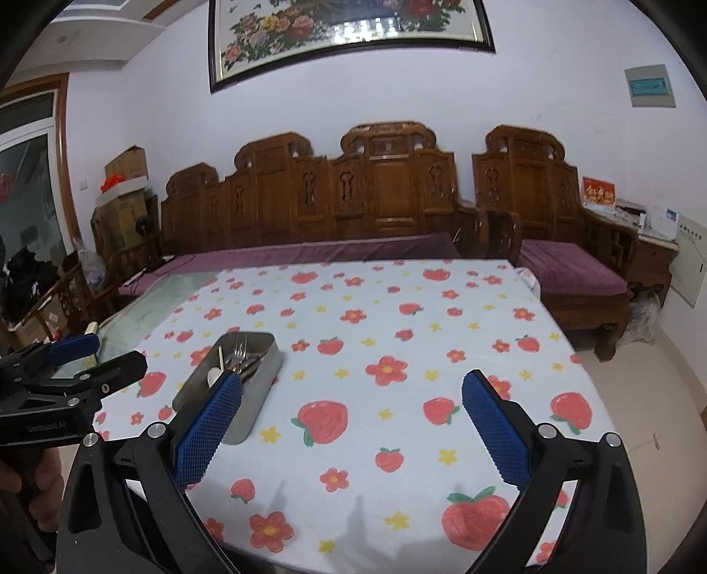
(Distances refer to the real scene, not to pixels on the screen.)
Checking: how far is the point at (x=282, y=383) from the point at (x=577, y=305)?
around 106.9 cm
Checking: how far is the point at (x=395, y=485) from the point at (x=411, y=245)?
around 114.8 cm
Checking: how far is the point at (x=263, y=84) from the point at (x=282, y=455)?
around 185.7 cm
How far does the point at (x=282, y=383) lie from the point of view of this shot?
around 43.4 cm
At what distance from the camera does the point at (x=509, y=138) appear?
around 112.2 cm
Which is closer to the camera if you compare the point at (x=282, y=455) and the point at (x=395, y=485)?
the point at (x=395, y=485)
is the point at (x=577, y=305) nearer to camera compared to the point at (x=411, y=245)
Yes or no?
yes
